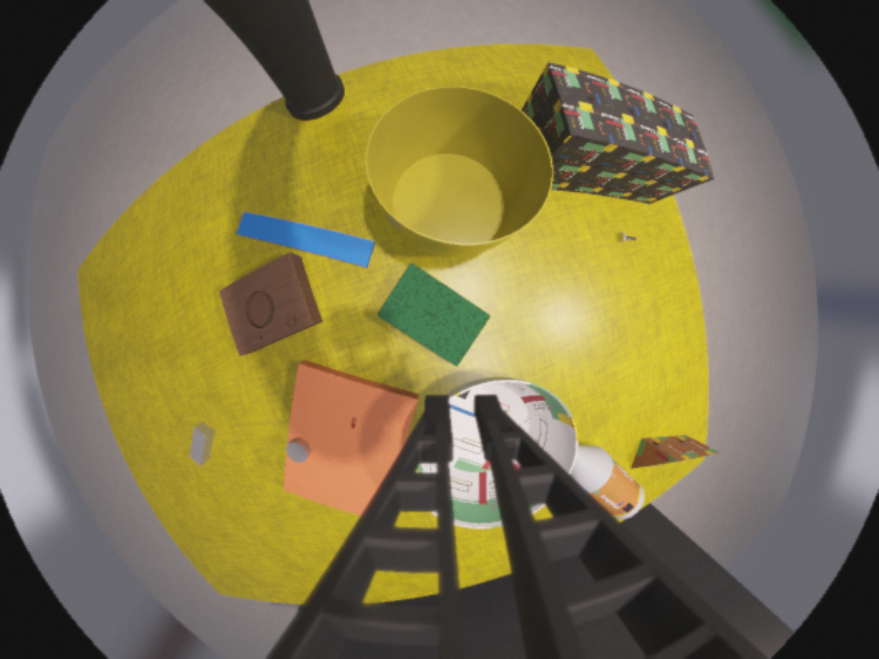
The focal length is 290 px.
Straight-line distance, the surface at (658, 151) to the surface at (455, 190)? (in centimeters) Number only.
24.7
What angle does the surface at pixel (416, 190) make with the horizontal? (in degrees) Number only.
0
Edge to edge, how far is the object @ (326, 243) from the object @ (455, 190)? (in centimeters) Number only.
3.2
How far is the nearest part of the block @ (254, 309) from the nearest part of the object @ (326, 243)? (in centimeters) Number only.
0.8
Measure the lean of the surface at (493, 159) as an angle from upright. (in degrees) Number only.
10
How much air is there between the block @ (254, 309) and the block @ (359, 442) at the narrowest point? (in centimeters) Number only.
3.6
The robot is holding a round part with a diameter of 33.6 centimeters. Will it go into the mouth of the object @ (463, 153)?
no
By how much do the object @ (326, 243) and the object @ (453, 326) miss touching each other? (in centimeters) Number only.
4.3
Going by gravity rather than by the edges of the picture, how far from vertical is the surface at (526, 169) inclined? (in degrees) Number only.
3
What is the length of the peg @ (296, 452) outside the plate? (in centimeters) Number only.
1.5
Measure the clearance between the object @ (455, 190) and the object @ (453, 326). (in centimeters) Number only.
1.8
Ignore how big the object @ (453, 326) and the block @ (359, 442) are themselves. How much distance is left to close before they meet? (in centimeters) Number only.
5.6
